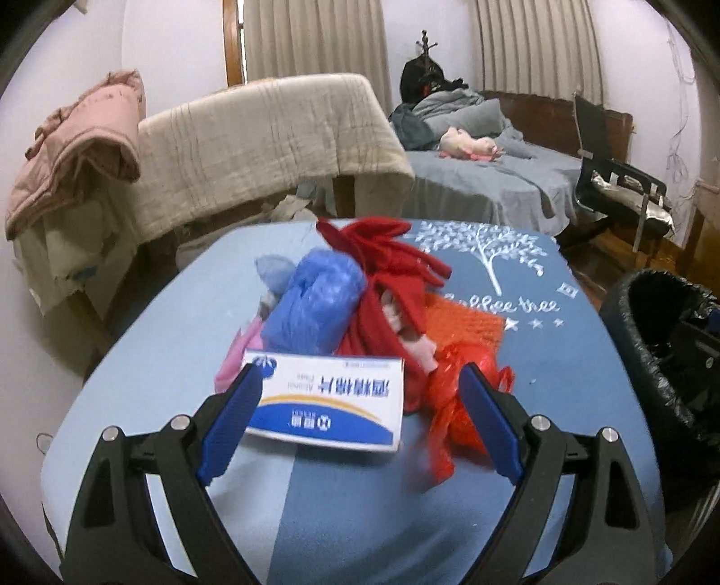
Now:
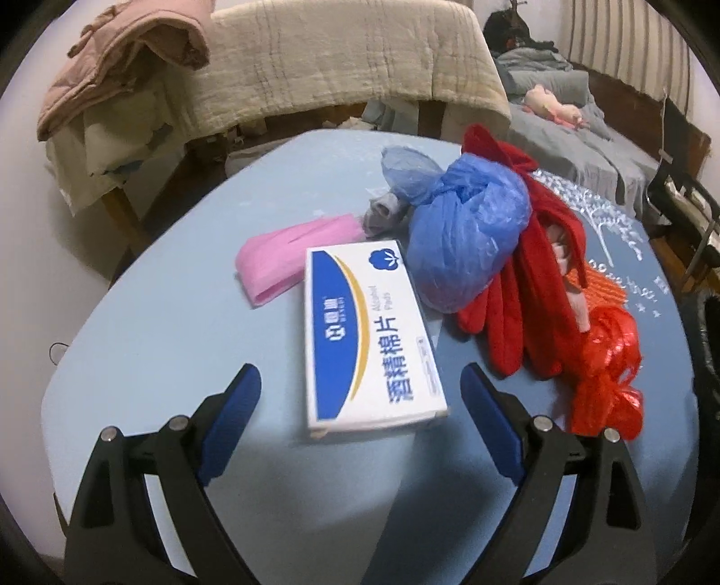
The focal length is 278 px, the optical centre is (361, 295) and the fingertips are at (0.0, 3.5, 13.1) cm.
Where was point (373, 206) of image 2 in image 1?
[260, 304]
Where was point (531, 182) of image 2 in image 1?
[380, 253]
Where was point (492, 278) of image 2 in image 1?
[336, 346]
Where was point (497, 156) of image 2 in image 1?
[339, 243]
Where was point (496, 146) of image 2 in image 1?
[339, 235]
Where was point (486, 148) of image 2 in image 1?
[331, 239]
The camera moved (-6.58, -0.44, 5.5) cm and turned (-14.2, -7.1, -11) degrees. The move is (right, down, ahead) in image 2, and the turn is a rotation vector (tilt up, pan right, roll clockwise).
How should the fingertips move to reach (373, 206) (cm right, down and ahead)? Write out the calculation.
Match in image 1: (260, 304)
Lens distortion: too large to triangulate
Depth by eye ≈ 19.0 cm
Right of the camera ≈ 0.8 cm
Down from the camera ≈ -6.3 cm
Offset = (right, down, depth) - fingertips = (0.8, -6.3, 19.0) - (0.0, 3.5, 13.1) = (0.8, -9.8, 5.9) cm
Would closing now pinch that exact spot? no
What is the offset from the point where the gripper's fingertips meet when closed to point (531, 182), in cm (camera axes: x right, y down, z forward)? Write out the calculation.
Match in image 1: (380, 253)
Lens distortion: too large to triangulate
Depth by eye ≈ 16.2 cm
Right of the camera ≈ 12.3 cm
Down from the camera ≈ -8.2 cm
Offset = (right, down, depth) - fingertips = (12.3, -8.2, 16.2) - (0.0, 3.5, 13.1) = (12.3, -11.7, 3.1) cm
Would closing now pinch that exact spot? no
